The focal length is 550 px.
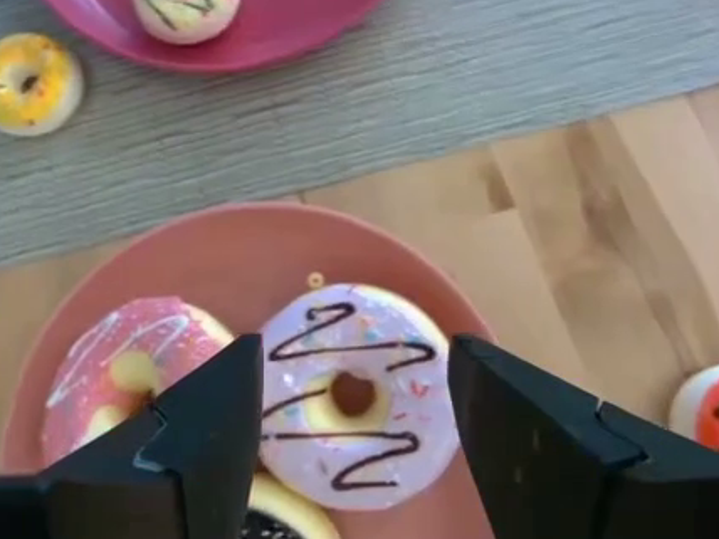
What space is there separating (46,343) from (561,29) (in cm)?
26.6

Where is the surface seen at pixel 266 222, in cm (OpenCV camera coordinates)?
(-3.8, -1.9, 21.9)

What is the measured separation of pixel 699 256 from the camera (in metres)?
0.242

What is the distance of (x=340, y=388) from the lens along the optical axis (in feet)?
0.692

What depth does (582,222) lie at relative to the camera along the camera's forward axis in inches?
9.63

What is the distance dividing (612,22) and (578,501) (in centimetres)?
25.8

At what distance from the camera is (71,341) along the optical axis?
0.691 feet

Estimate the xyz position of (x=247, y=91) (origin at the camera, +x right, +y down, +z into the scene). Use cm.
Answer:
(-5.3, -8.4, 25.5)

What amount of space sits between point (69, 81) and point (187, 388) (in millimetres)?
222

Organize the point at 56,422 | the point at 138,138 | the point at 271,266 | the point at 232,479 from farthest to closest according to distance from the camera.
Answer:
the point at 138,138 → the point at 271,266 → the point at 56,422 → the point at 232,479

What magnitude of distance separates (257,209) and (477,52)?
0.130 metres

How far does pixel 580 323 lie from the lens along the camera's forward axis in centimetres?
23.7

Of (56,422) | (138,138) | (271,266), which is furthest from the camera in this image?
(138,138)

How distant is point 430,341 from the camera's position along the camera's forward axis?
20.1cm

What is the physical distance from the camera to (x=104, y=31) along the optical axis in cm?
24.7

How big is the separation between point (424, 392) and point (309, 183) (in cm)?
10.7

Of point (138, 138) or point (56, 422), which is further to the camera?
point (138, 138)

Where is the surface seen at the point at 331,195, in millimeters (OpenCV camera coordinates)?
(-13, -33, 247)

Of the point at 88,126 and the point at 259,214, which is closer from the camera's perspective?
the point at 259,214

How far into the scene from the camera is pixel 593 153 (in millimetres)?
250

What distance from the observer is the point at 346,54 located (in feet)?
0.849

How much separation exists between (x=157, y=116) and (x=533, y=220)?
17.9 centimetres
